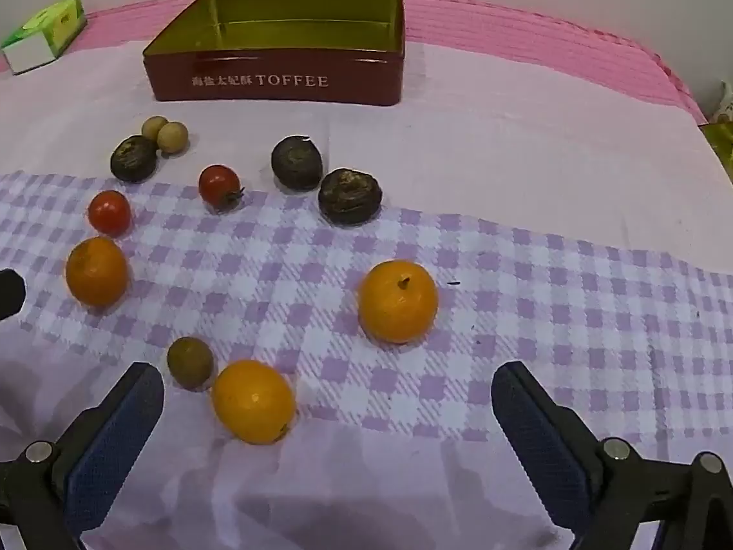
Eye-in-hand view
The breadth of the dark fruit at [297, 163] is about 1.3 inches.
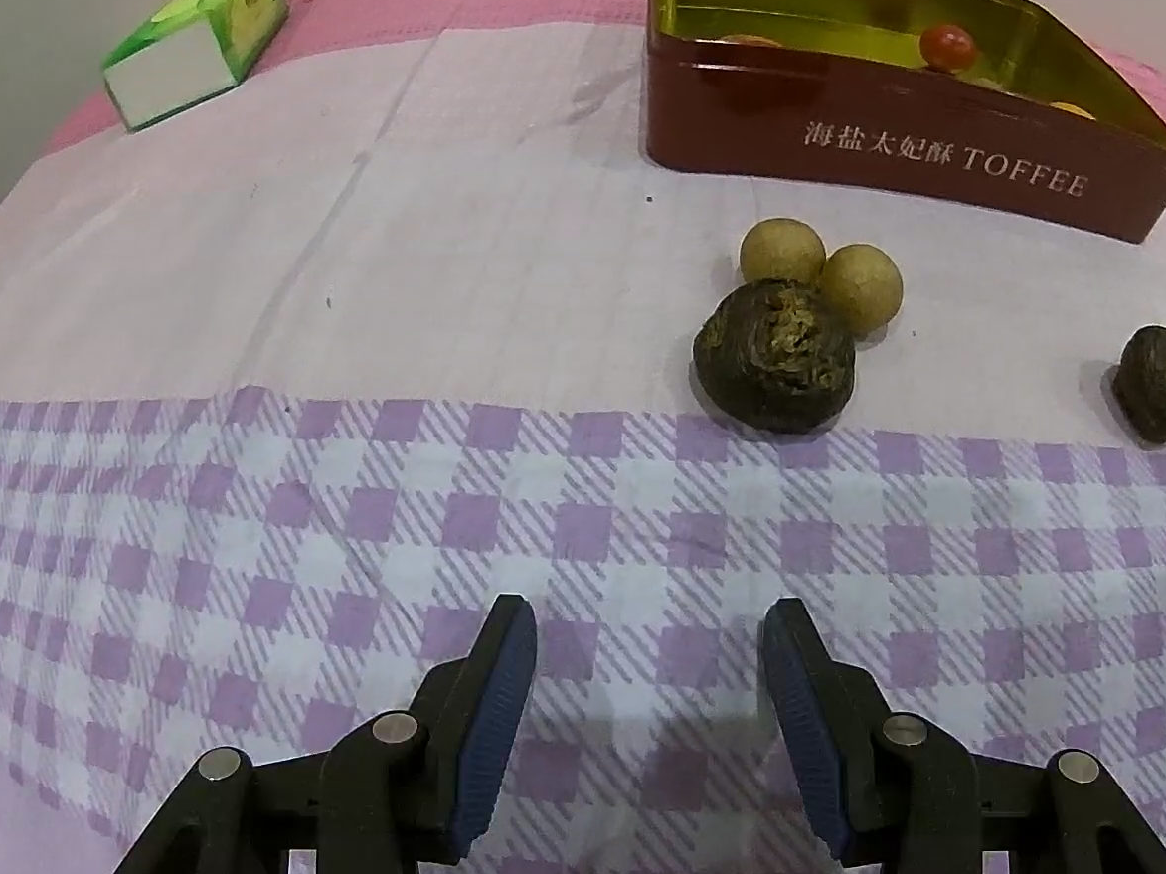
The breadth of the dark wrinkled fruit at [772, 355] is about 1.5 inches.
